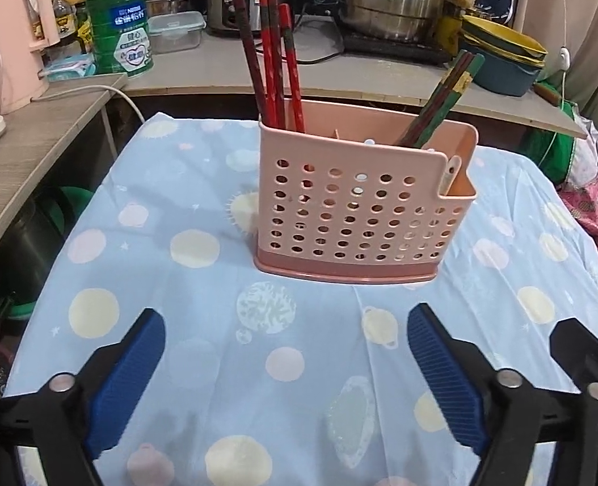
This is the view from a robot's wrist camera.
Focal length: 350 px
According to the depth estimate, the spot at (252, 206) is 38.1 cm from the camera.
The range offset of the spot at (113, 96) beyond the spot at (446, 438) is 30.7 cm.
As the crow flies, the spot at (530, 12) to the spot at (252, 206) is 113.8 cm.
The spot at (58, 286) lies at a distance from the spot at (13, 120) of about 38.5 cm.
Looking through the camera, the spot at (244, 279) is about 31.7 cm away.
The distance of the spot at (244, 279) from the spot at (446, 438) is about 22.5 cm.
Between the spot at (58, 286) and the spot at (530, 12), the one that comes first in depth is the spot at (58, 286).
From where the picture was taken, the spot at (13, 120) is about 42.6 cm away.
